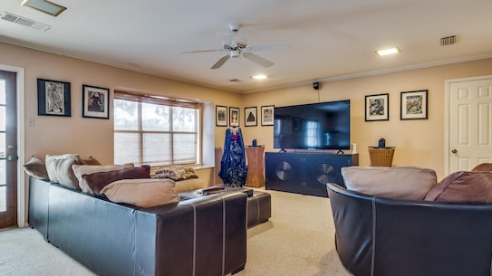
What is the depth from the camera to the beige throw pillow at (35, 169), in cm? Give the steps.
Edges: (23, 168), (45, 168)
True size across the line of sight ≈ 25.1 cm
Apparent size = 45 − 23 = 22 px
Focal length ≈ 280 px
Distance = focal length × true size / apparent size = 280 × 25.1 / 22 = 319.5 cm
